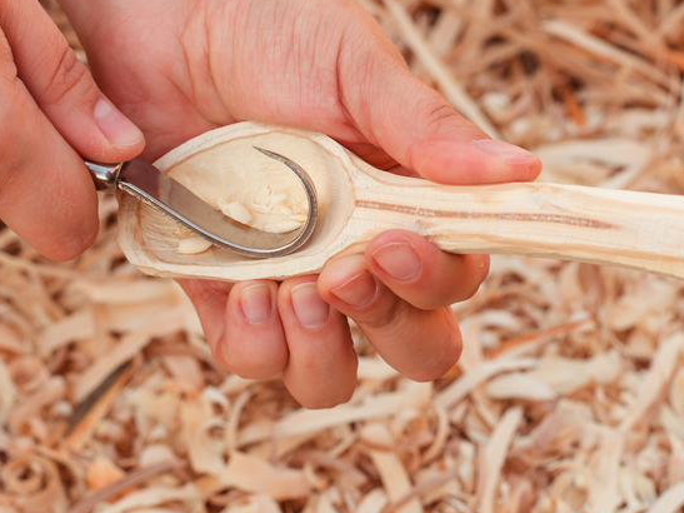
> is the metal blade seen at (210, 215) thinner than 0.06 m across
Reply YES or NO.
YES.
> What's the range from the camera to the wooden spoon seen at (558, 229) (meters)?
0.348 m.
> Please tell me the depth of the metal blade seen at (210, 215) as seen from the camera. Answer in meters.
0.391 m.
